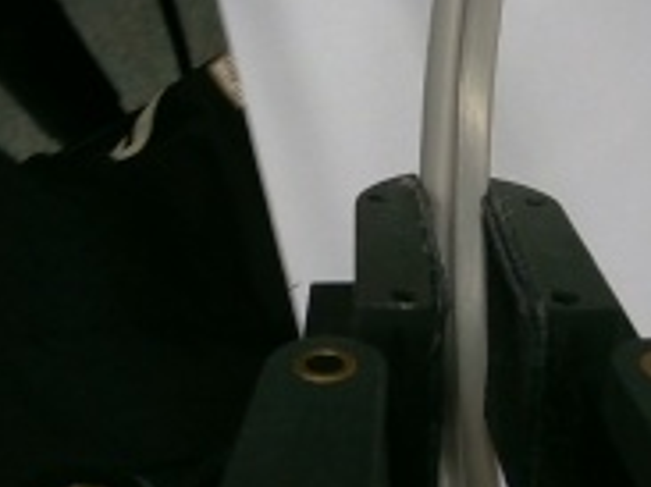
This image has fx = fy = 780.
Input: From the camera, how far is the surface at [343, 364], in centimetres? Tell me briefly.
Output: Close to 7.4 centimetres.
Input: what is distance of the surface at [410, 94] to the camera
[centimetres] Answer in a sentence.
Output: It's about 23.7 centimetres away.
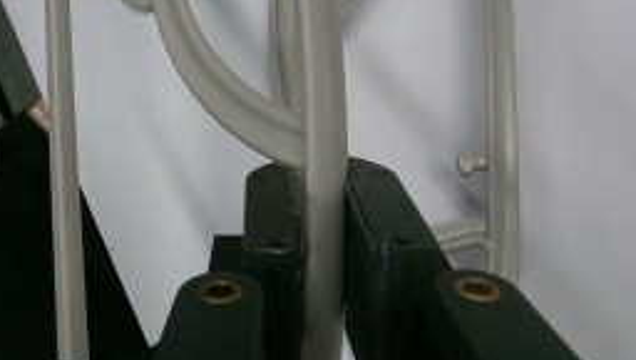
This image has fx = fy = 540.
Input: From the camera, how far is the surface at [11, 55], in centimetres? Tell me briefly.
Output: Close to 102.8 centimetres.
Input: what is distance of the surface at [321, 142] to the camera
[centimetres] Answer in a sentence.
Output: It's about 9.5 centimetres away.
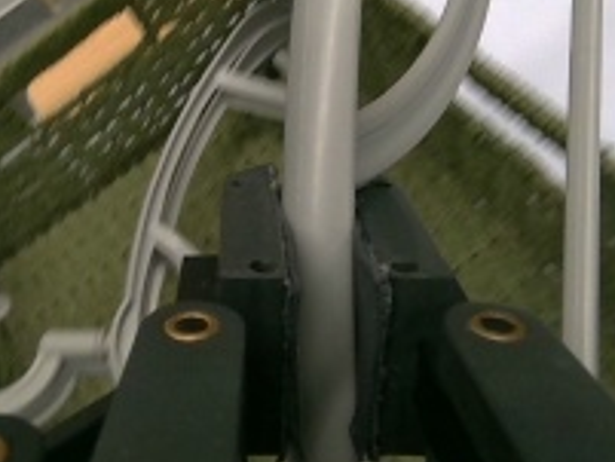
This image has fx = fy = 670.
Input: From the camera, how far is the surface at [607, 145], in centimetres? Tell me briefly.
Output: Close to 34.5 centimetres.
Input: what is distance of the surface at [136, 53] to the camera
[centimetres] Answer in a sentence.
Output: It's about 36.3 centimetres away.
